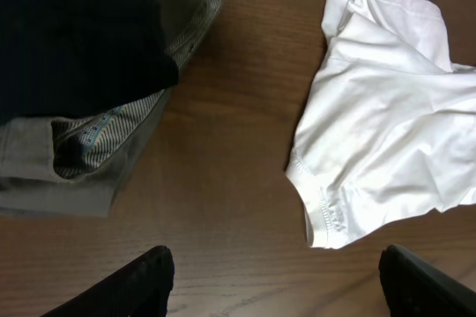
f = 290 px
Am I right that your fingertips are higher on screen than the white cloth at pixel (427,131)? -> No.
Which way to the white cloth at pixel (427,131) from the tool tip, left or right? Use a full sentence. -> For alignment with the white cloth at pixel (427,131), the direction of travel is right.
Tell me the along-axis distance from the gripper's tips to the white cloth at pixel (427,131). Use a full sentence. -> In the pointing direction, the distance still to close between the jaws and the white cloth at pixel (427,131) is 287 mm.
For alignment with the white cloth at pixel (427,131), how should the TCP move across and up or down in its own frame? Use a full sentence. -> Aligning the claw with the white cloth at pixel (427,131) in gripper coordinates takes 200 mm to the right and 62 mm down.
